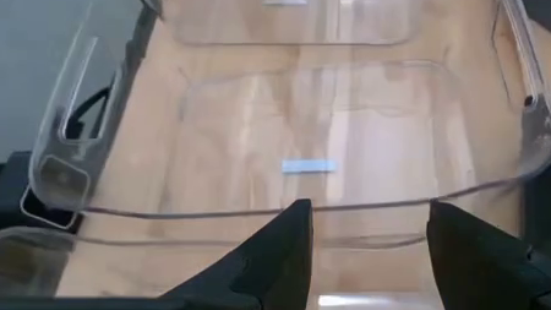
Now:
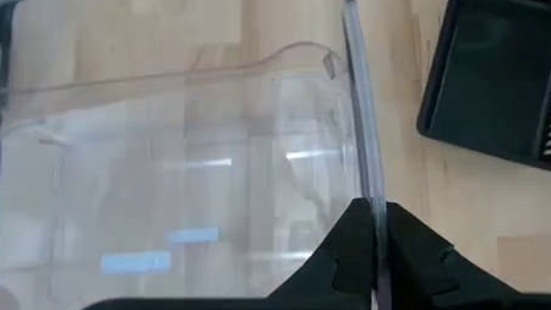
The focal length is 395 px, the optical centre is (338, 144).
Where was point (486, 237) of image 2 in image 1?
out of view
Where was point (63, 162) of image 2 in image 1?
out of view
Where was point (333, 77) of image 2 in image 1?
hidden
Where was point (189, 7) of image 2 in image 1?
[287, 153]
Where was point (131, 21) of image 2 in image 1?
[224, 162]
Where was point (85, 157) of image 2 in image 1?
out of view
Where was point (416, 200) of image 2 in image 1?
out of view
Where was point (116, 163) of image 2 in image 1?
out of view
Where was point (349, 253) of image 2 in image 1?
on the gripper
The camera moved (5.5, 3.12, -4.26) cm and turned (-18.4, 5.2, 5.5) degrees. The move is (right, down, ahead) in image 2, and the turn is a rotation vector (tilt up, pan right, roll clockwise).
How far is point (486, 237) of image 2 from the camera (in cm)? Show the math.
Match in image 1: out of view, so can't triangulate
Depth by eye ≈ 29.0 cm
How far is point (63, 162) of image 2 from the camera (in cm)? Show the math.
Match in image 1: out of view, so can't triangulate
Depth by eye ≈ 30.5 cm
